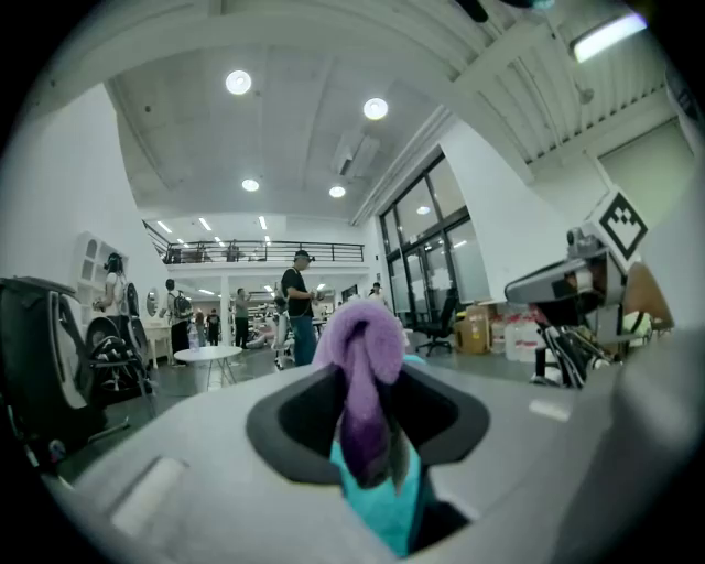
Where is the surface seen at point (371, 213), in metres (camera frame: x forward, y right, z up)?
(6.423, 0.422, 2.621)

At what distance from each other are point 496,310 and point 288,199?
7561 mm

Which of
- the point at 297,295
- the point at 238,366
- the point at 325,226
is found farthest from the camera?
the point at 325,226

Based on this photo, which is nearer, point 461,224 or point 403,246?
point 461,224

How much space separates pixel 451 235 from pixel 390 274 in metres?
2.788

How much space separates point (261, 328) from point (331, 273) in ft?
10.567

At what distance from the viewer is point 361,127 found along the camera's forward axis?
3821mm

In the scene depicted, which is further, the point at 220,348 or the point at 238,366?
the point at 238,366

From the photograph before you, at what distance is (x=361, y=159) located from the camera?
4391mm

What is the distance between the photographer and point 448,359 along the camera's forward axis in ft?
7.326

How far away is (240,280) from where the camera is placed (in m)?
5.472

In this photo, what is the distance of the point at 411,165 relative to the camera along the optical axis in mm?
4112

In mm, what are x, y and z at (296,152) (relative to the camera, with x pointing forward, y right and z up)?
(4498, -2117, 4136)

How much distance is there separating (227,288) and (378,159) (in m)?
6.810

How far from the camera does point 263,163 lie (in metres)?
4.566

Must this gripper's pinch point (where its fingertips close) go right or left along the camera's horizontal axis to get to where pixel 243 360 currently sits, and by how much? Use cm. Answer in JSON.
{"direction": "left", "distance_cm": 255.7}

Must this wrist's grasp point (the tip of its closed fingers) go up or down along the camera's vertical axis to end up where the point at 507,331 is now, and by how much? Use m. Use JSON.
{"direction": "down", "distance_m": 0.637}

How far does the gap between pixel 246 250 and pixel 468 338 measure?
7286 mm

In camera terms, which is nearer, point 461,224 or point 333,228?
point 461,224

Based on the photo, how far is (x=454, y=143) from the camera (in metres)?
2.885

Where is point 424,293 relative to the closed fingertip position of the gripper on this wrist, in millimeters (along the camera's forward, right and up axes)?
(4440, 1794, -386)

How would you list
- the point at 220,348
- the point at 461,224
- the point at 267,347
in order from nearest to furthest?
1. the point at 220,348
2. the point at 461,224
3. the point at 267,347

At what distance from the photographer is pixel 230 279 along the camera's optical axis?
16.851 feet

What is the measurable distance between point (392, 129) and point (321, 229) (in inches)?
182.17

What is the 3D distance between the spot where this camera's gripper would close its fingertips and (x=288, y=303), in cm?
214.5

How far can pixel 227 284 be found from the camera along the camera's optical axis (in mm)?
4781

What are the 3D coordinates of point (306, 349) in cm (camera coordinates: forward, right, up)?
(193.8, -68.4, -90.2)
